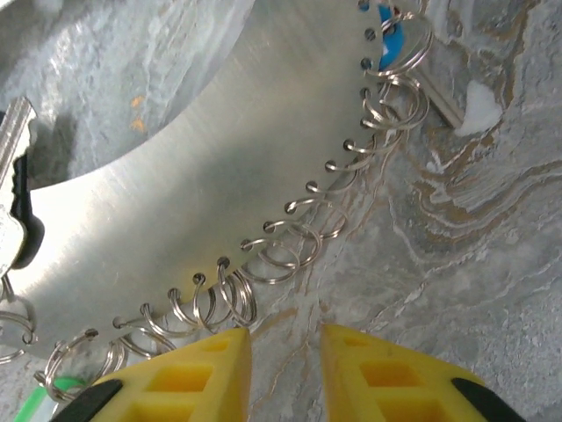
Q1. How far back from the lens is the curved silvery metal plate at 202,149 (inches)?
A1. 4.3

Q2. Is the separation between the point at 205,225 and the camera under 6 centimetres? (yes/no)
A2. no

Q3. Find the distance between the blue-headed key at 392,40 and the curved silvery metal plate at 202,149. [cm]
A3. 7.5

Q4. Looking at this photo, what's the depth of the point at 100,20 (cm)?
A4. 11.0

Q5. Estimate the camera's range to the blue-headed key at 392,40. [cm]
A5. 11.7

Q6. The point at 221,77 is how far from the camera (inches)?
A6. 4.3

